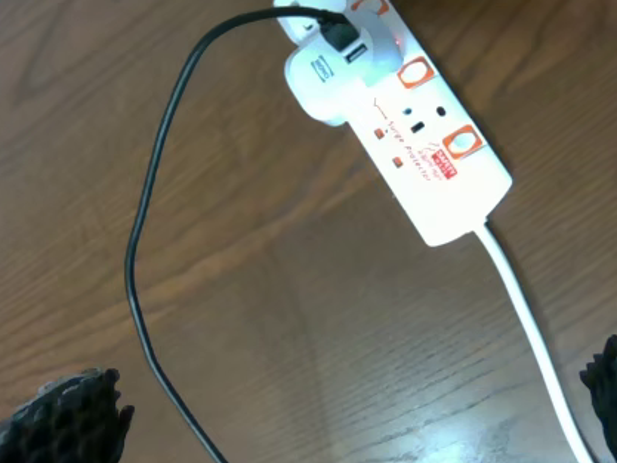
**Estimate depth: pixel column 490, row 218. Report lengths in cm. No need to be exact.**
~31 cm

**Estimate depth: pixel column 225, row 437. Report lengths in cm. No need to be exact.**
~38 cm

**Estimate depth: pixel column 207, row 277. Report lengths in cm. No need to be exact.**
~39 cm

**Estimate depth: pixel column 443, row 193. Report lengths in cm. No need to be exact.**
~29 cm

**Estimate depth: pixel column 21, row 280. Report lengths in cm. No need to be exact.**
~46 cm

